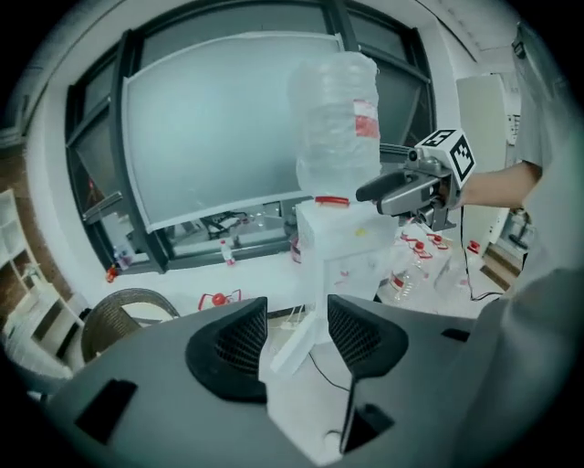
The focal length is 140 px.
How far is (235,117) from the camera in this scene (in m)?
0.671

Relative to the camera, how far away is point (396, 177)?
207 mm

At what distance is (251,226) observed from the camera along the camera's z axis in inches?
44.73

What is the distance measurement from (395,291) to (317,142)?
1182mm

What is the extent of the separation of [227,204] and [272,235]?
46.6 cm

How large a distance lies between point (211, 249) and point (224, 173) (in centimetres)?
67.6

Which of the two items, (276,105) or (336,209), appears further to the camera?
(276,105)

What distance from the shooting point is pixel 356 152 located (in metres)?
0.332

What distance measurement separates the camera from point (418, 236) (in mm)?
1078

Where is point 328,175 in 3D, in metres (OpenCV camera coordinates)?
(0.106, -0.172, 0.398)

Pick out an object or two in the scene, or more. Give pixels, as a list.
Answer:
- door [293, 347]

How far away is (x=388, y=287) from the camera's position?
0.947 m

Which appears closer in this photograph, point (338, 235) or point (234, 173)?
point (338, 235)

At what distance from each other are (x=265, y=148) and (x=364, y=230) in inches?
31.09

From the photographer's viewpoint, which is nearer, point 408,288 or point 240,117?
point 240,117

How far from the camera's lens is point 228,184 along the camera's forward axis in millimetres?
859

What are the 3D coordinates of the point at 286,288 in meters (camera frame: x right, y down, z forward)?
(-0.050, 0.383, 0.893)

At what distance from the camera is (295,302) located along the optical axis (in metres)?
0.935
